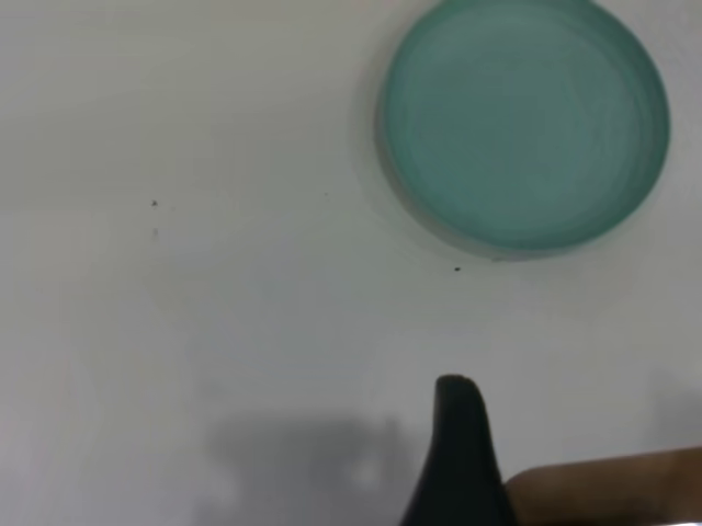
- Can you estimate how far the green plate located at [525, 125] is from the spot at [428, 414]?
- around 22 cm
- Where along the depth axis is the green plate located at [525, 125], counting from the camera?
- around 48 cm
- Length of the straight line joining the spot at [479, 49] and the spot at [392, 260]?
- around 17 cm
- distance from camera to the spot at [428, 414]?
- around 44 cm
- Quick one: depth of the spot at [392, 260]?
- around 46 cm
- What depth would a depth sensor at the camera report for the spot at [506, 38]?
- around 50 cm
